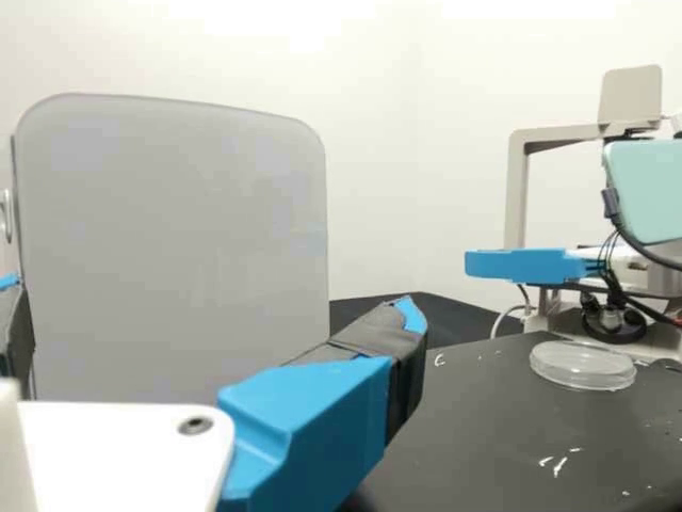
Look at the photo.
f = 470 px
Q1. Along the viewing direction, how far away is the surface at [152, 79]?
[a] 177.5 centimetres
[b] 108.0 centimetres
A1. [b] 108.0 centimetres

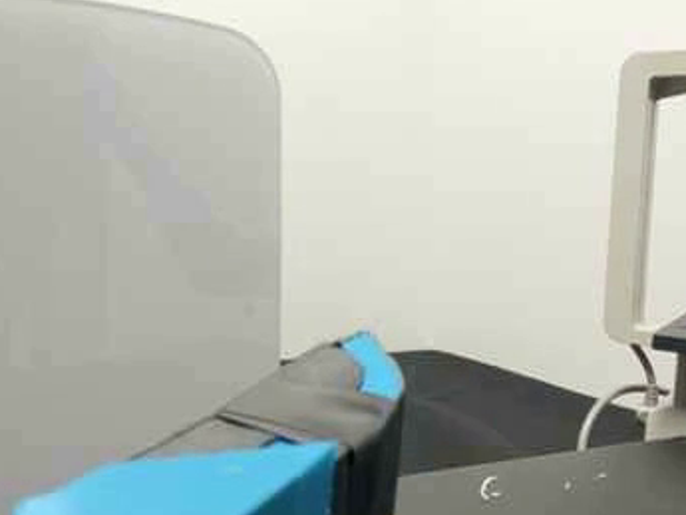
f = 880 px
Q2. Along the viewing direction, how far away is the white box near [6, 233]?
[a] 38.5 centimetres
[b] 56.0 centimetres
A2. [a] 38.5 centimetres

